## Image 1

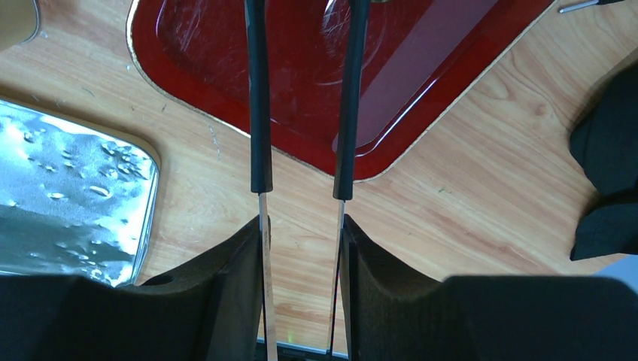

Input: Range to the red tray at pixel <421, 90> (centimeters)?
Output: approx. 20.4 cm
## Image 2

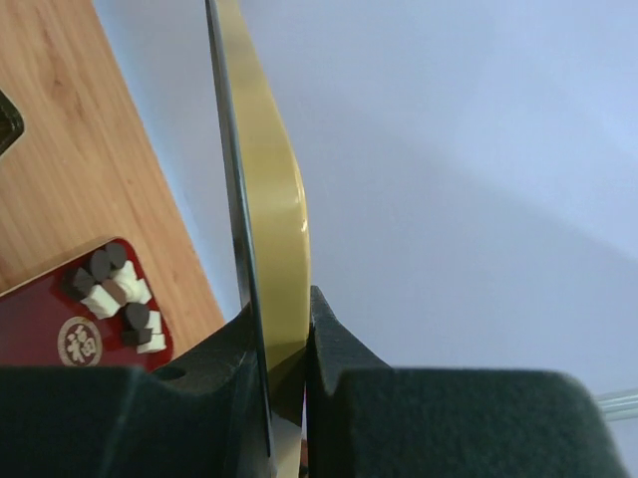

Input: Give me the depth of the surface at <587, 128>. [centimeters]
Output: approx. 62.3 cm
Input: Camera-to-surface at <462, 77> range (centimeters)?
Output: approx. 61.5 cm
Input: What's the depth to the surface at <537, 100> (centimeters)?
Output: approx. 61.7 cm
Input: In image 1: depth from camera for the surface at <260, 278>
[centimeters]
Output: approx. 11.8 cm
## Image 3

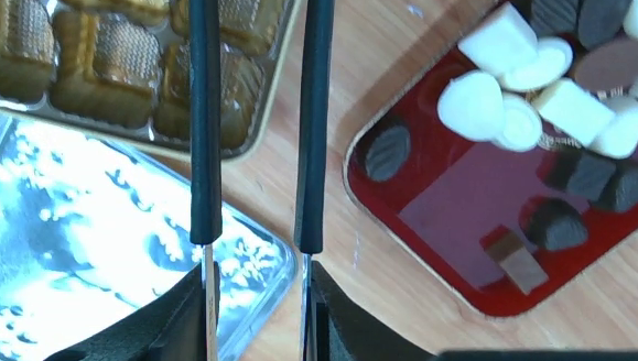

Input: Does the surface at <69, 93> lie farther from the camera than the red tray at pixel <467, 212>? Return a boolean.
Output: false
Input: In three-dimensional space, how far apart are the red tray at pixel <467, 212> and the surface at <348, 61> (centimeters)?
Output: approx. 11.7 cm
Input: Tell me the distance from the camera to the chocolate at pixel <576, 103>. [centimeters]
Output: approx. 25.8 cm
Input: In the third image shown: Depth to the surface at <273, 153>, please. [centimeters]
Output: approx. 26.5 cm
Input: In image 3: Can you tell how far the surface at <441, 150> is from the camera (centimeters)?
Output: approx. 27.6 cm
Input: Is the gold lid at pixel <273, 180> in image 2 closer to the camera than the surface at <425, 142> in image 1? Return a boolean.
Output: true
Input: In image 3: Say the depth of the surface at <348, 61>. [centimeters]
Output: approx. 25.3 cm
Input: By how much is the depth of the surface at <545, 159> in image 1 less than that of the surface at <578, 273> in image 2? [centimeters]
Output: 43.6 cm
